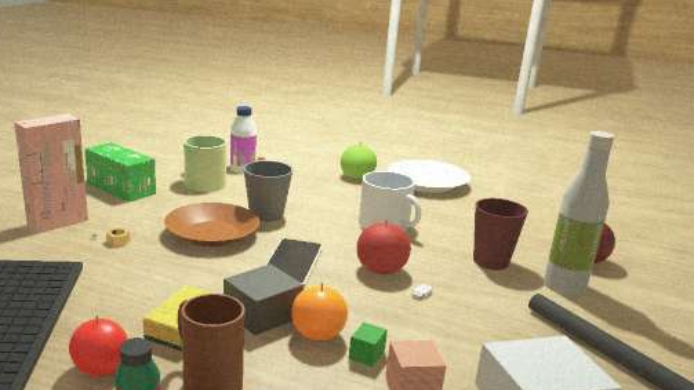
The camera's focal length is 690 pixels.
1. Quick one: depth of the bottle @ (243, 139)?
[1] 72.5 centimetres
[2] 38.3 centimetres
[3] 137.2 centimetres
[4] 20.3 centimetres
3
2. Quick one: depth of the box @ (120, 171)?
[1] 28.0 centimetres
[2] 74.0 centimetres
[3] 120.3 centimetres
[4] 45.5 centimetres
3
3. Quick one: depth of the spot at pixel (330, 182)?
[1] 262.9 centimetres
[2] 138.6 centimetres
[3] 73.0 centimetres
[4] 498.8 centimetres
2
